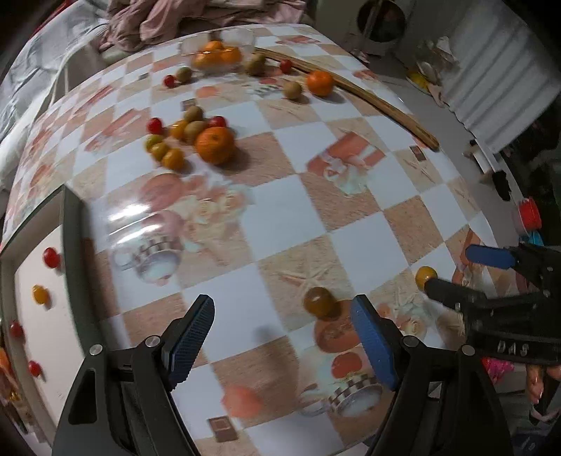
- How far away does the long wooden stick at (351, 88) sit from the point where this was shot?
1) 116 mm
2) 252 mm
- 2) 252 mm
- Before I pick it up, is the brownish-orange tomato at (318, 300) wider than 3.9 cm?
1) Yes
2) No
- 2) No
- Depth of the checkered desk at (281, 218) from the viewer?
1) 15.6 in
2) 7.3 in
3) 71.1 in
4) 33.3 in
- 2) 7.3 in
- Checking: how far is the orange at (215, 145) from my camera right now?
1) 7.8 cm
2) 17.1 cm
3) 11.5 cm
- 2) 17.1 cm
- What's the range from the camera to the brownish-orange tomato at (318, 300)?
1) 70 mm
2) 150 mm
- 2) 150 mm
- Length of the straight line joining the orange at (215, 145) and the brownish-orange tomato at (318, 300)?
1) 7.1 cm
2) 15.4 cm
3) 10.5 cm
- 2) 15.4 cm
